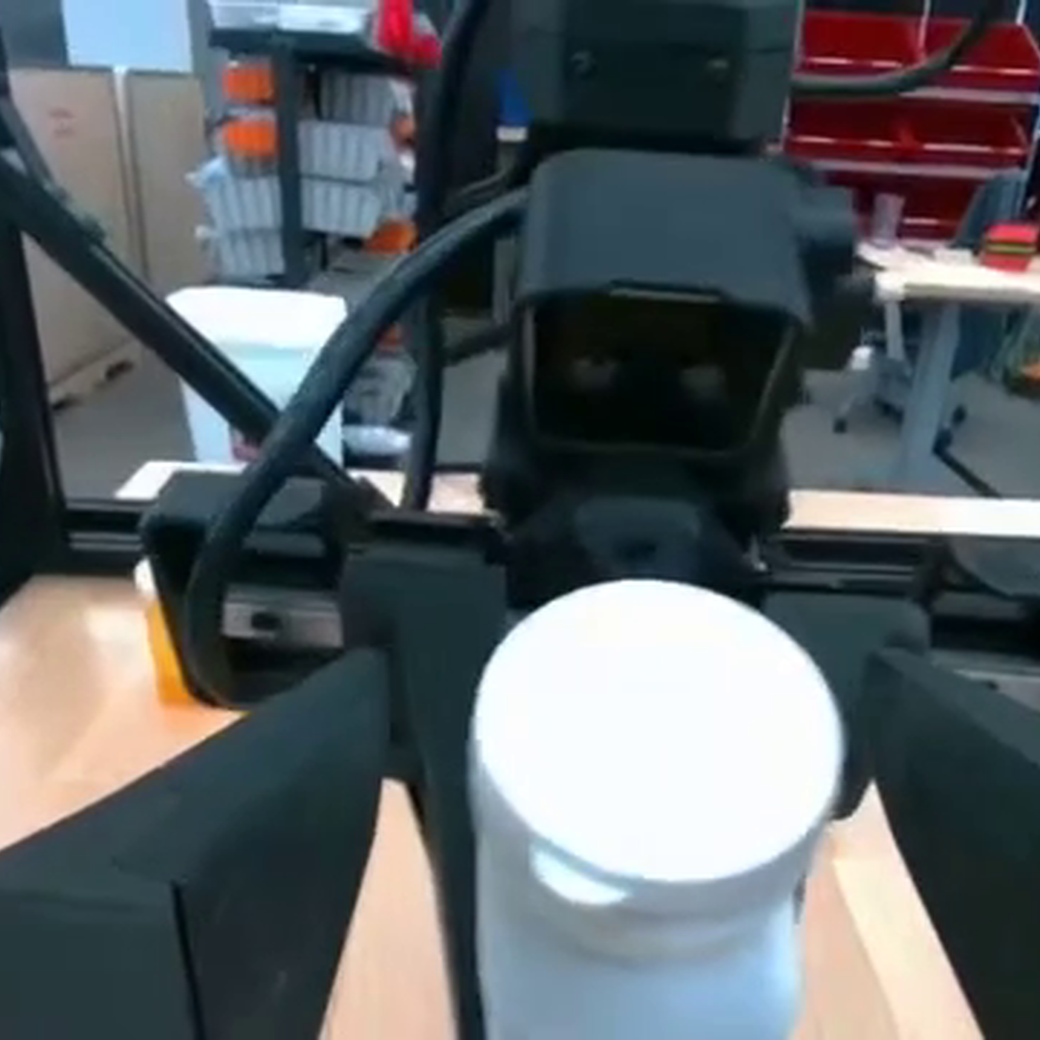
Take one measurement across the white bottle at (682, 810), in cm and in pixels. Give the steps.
True size ≈ 3.3 cm
Edges: (475, 810), (827, 810)
Size in pixels = 827 - 475 = 352 px
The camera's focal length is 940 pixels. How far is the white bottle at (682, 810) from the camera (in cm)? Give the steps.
Depth = focal length × true size / size in pixels = 940 × 3.3 / 352 = 8.8 cm
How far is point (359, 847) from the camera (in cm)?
9.3
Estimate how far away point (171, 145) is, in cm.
334.8
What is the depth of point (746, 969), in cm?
9.2
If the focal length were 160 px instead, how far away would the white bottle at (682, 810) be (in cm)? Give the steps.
Depth = focal length × true size / size in pixels = 160 × 3.3 / 352 = 1.5 cm
